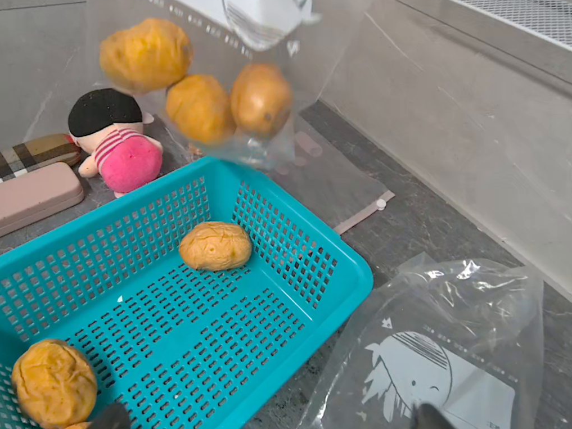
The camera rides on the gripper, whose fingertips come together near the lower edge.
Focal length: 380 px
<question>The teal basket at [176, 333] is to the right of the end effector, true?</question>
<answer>Nope</answer>
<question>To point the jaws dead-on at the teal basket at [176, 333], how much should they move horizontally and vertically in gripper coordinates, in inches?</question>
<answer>Move the gripper 4.7 inches to the left and 9.1 inches down.</answer>
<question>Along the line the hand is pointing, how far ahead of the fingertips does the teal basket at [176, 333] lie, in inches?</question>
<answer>That'd be 10.4 inches.</answer>
